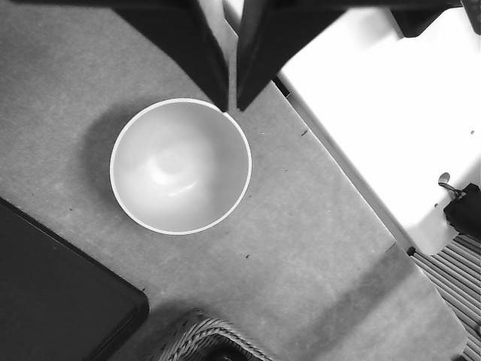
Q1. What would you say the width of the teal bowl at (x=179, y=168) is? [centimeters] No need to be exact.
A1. Close to 12 centimetres.

